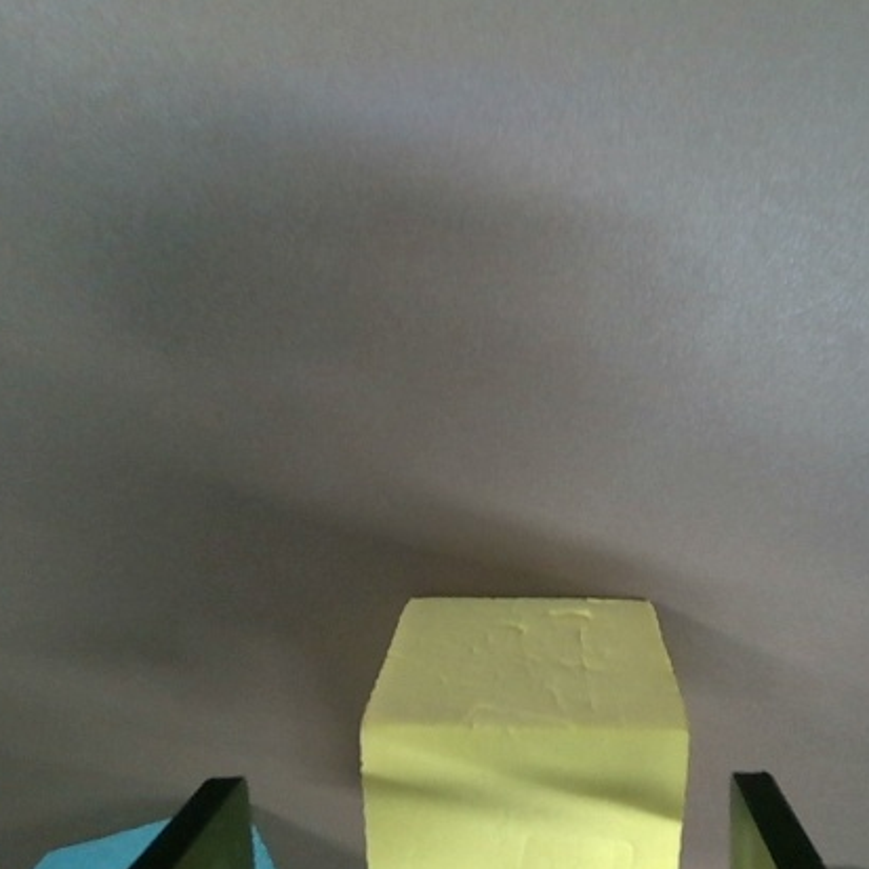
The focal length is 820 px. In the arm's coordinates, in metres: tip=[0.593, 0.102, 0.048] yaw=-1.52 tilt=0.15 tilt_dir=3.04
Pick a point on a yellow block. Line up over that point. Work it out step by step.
Yellow block: pixel (529, 743)
Where the gripper would land: (492, 785)
Error right in the image ~ 0.008 m
Error up in the image ~ 0.016 m
Image right, in the arm's axes = (cos(yaw), sin(yaw)) = (cos(-1.52), sin(-1.52)) = (0.051, -0.999)
Image up, in the arm's axes = (-sin(yaw), cos(yaw)) = (0.999, 0.051)
Move = error right * image right + error up * image up = 0.008 * (0.051, -0.999) + 0.016 * (0.999, 0.051) = (0.016, -0.007) m
New position = tip + move = (0.593, 0.102) + (0.016, -0.007) = (0.609, 0.095) m
Distance to move = sqrt(0.016**2 + (-0.007)**2) = 0.017 m
Lined up already (within 0.02 m)? 0.017 < 0.02, so yes
